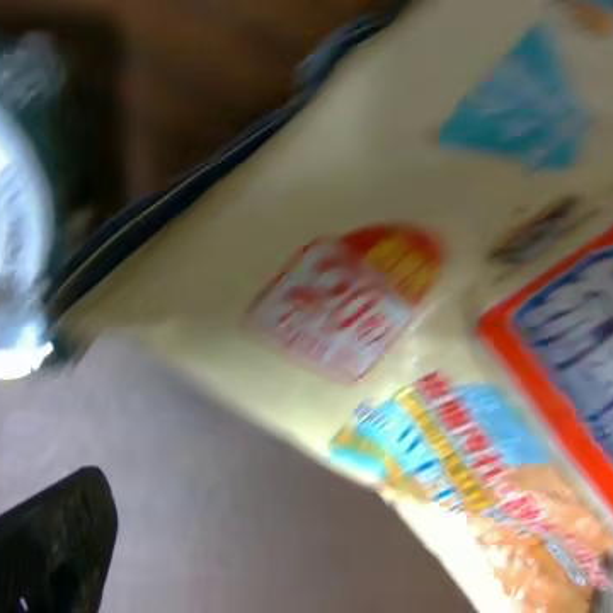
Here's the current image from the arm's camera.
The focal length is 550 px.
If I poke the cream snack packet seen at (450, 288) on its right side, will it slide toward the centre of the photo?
yes
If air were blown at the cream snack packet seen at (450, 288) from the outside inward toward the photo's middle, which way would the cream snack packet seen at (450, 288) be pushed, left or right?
left
